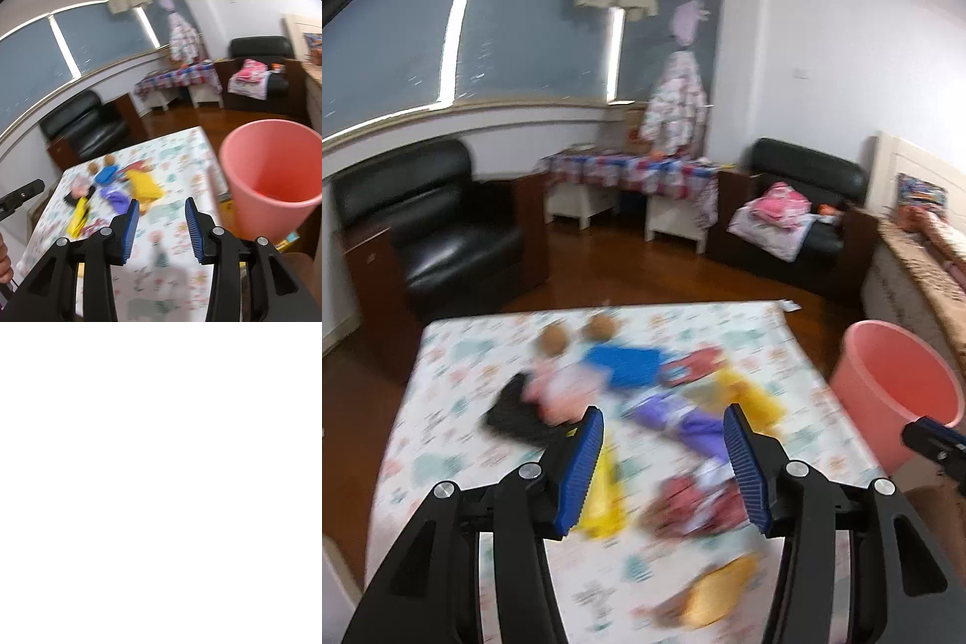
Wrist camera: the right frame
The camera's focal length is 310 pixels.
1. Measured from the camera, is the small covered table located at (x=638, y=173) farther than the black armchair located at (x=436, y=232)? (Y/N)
Y
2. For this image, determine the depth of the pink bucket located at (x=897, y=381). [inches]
about 15.2 in
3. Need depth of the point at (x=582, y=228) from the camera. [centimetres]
about 211.4 cm
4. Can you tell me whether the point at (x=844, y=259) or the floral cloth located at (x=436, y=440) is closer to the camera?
the floral cloth located at (x=436, y=440)
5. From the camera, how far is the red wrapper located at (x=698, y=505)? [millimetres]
about 192 mm
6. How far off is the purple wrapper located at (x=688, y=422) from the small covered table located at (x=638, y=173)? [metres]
about 1.712 m
